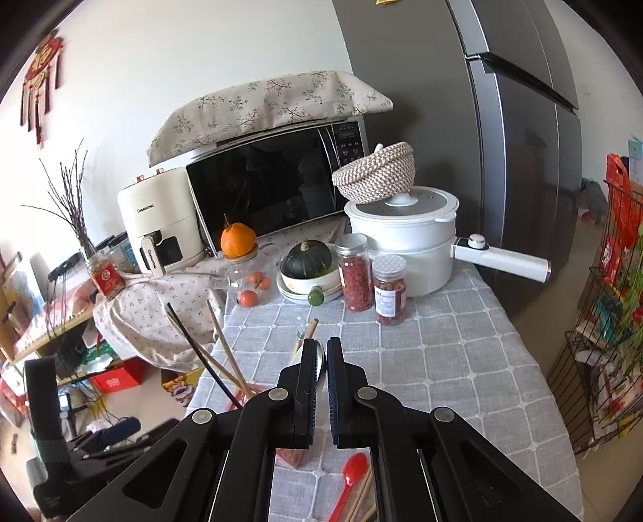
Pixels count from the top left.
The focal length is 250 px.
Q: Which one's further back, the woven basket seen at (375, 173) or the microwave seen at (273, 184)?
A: microwave
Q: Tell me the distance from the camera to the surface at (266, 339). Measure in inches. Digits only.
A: 18.5
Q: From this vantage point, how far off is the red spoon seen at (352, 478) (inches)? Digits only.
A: 8.9
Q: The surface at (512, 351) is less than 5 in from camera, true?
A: No.
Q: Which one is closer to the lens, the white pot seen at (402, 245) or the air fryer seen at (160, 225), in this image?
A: white pot
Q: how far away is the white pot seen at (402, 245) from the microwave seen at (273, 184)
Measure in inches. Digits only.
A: 13.7
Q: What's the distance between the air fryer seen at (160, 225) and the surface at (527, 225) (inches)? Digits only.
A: 38.8
